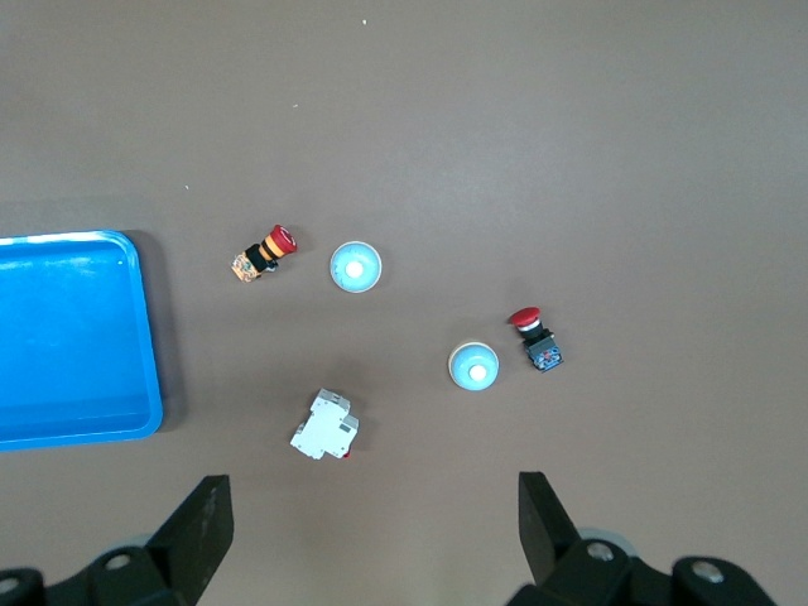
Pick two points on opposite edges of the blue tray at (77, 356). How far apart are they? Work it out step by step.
True span ≈ 26.0 cm
Edge pixels: (67, 234), (82, 442)
Span in the image = sqrt((82 - 67)^2 + (442 - 234)^2) = 209 px
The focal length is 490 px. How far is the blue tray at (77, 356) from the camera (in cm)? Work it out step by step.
Distance from the camera = focal length * true span / span in the image = 490 * 26.0 / 209 = 61.0 cm
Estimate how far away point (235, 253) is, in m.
0.62
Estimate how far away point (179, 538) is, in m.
0.12
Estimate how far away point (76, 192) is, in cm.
60.0
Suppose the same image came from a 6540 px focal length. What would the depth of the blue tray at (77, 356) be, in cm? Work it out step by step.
Distance from the camera = focal length * true span / span in the image = 6540 * 26.0 / 209 = 813.6 cm
